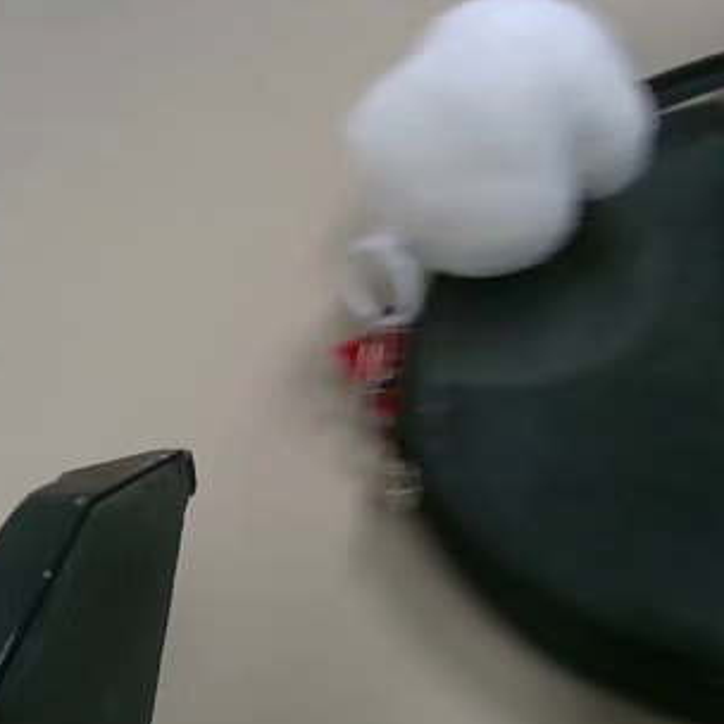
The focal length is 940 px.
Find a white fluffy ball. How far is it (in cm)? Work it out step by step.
Pixel: (498, 129)
Opposite edges: (393, 234), (606, 30)
Size in the image = √((606 - 393)² + (234 - 30)²) = 295 px
True size ≈ 6.3 cm
Distance from the camera = focal length × true size / size in the image = 940 × 6.3 / 295 = 20.1 cm
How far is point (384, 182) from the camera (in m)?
0.196
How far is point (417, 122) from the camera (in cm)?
19.1
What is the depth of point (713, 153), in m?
0.225
